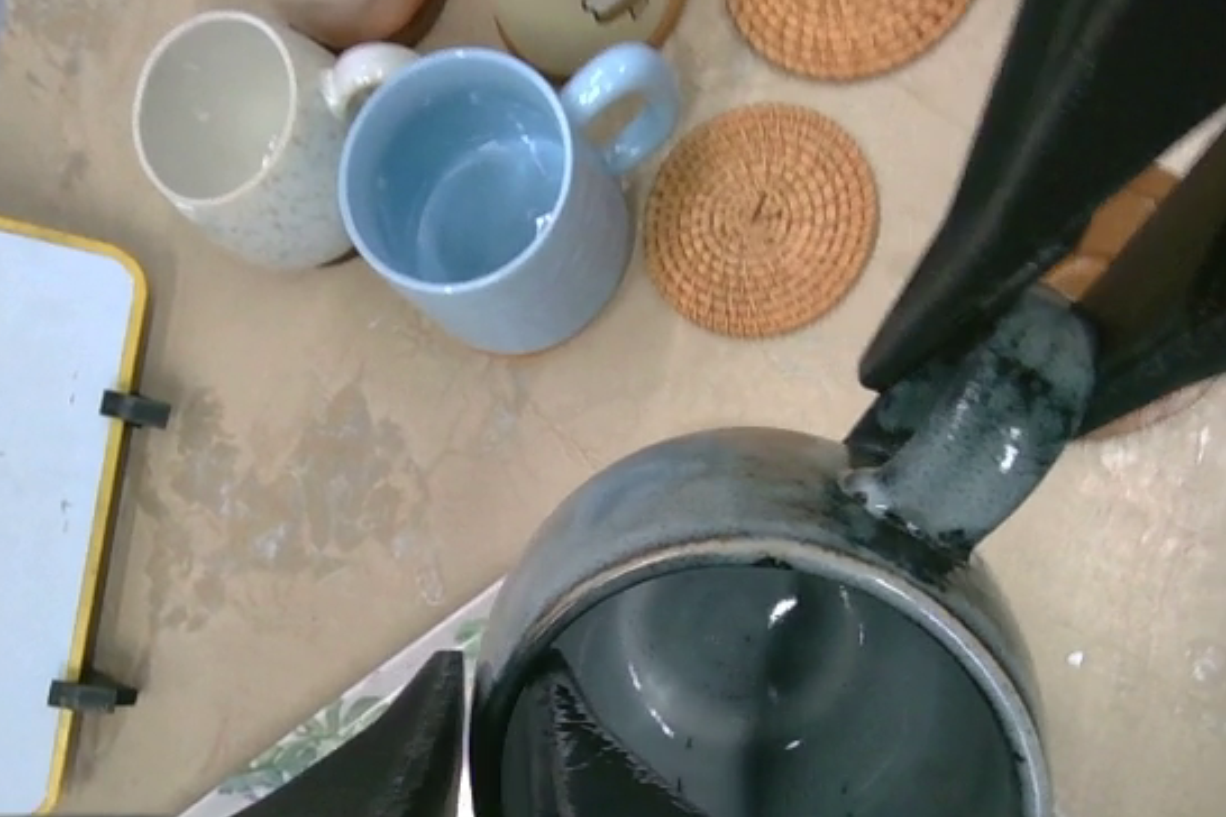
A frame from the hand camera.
What's the 3D distance the pale yellow ceramic mug at (243, 113) to the light blue cup at (481, 203) in cm? Tell me briefly.
Answer: 11.1 cm or so.
need width of the light blue cup
Answer in cm. Tell me briefly.
Answer: Something like 11.8 cm.
